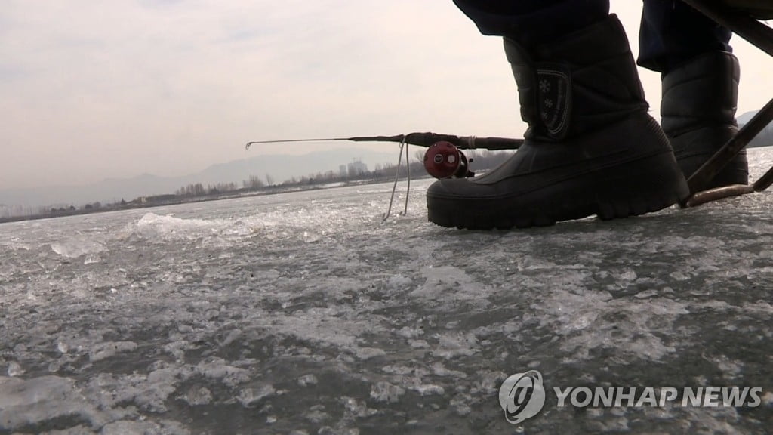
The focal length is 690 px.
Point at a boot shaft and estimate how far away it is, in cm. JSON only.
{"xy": [577, 81], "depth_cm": 76.6}
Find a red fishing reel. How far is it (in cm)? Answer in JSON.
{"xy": [446, 161], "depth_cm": 105.7}
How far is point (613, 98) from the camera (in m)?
0.770
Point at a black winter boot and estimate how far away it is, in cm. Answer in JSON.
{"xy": [571, 143], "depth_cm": 78.0}
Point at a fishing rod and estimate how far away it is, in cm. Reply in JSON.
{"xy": [435, 155], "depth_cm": 105.6}
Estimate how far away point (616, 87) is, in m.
0.770
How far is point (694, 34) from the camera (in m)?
0.901
